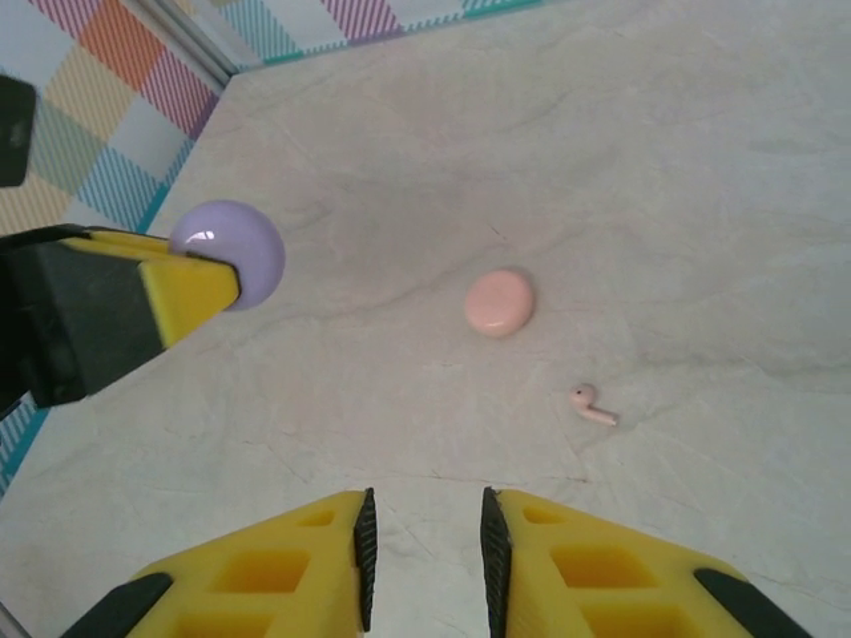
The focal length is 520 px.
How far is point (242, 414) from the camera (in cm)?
46.6
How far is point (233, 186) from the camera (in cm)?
63.8
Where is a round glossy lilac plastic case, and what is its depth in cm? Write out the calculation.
Pixel: (229, 253)
Edges: (195, 208), (275, 290)
Size in the image = sqrt((275 - 195)**2 + (290 - 208)**2) = 115 px
Real size ~ 4.8 cm
Distance = focal length * real size / size in the image = 520 * 4.8 / 115 = 21.7 cm
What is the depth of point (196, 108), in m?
0.803
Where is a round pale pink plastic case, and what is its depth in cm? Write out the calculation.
Pixel: (499, 302)
Edges: (466, 303), (533, 303)
Size in the image = 533 - 466 = 67 px
Real size ~ 4.8 cm
Distance = focal length * real size / size in the image = 520 * 4.8 / 67 = 37.3 cm
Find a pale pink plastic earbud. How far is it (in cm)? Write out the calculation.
Pixel: (588, 400)
Edges: (575, 387), (606, 425)
Size in the image = sqrt((606 - 575)**2 + (425 - 387)**2) = 49 px
Real size ~ 2.9 cm
Distance = focal length * real size / size in the image = 520 * 2.9 / 49 = 30.8 cm
